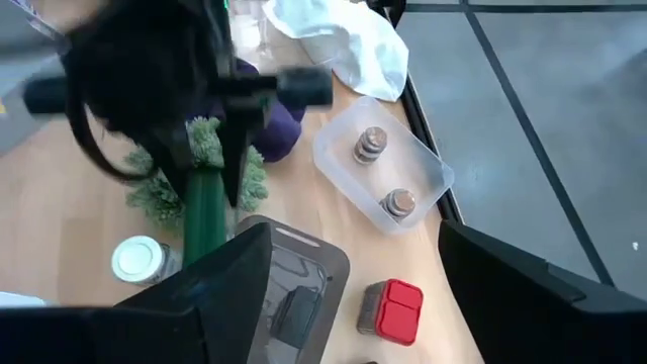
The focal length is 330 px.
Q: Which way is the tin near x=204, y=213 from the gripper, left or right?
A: Left!
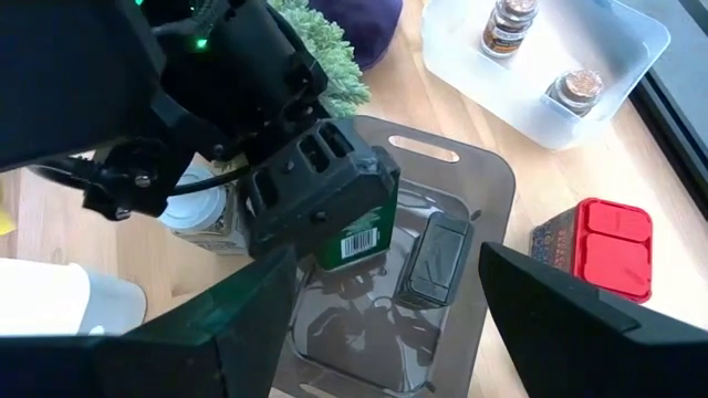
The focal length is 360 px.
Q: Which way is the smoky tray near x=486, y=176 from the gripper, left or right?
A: Right!
